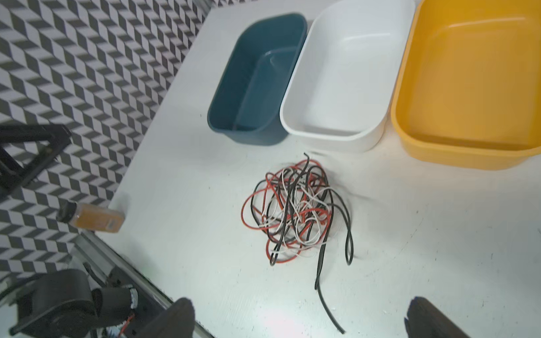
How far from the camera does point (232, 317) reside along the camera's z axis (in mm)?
351

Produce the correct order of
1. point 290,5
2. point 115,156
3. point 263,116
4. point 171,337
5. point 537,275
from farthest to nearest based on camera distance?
1. point 115,156
2. point 290,5
3. point 263,116
4. point 537,275
5. point 171,337

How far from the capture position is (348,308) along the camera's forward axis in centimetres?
26.6

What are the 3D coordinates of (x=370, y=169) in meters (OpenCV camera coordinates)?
(0.154, 0.002, 0.324)

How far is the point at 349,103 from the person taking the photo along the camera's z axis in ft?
1.281

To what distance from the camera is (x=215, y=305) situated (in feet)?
1.231

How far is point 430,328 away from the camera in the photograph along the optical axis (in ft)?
0.228

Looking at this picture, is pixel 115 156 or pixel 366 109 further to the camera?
pixel 115 156

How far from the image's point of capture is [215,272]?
1.332 ft

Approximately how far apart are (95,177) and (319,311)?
26.24 inches

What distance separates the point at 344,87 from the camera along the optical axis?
1.343 ft

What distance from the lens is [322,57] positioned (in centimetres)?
44.4

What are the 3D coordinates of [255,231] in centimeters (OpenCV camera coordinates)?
(-2.2, 10.6, 39.6)

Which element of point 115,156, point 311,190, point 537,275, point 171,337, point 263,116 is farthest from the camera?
point 115,156

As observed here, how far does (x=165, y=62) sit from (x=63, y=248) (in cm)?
55.6

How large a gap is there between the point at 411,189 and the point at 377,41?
0.270 m

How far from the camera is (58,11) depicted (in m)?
0.574

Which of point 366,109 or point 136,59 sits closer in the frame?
point 366,109

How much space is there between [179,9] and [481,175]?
0.878m

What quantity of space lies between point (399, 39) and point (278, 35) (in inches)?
9.79

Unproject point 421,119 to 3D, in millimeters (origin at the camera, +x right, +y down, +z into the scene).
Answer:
(224, -68, 311)

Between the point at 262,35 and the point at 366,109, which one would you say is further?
the point at 262,35

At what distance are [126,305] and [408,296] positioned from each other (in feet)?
1.530
